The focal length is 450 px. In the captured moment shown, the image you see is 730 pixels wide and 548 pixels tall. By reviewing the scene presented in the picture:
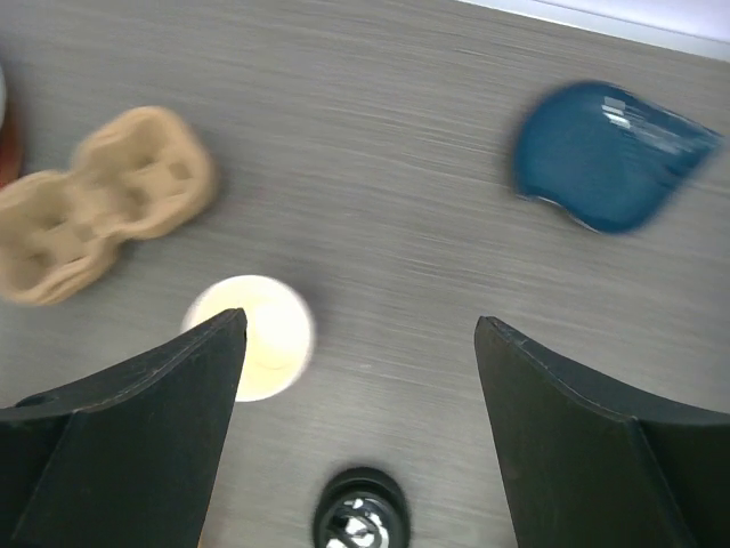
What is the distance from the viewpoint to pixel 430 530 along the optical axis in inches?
16.48

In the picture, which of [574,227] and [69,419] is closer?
[69,419]

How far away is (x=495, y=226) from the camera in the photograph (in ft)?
1.506

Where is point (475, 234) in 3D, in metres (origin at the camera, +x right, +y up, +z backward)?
(0.111, 0.040, -0.458)

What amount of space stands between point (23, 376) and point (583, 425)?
20.61 inches

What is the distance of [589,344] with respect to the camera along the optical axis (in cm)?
44.4

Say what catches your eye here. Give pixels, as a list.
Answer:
- lidless white paper cup (253, 336)

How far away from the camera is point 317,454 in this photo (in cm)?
42.7

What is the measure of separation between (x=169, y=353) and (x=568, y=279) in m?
0.430

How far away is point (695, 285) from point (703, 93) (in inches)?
8.48

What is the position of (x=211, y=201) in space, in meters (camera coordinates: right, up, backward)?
(-0.160, 0.074, -0.460)

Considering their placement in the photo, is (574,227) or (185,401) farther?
(574,227)

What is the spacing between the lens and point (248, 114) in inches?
18.64

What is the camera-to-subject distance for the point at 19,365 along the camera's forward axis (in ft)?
1.429

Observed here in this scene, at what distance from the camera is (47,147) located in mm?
466

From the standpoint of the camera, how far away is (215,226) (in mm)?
456

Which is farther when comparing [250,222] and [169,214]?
[250,222]

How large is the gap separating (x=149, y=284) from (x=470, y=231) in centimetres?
32.9
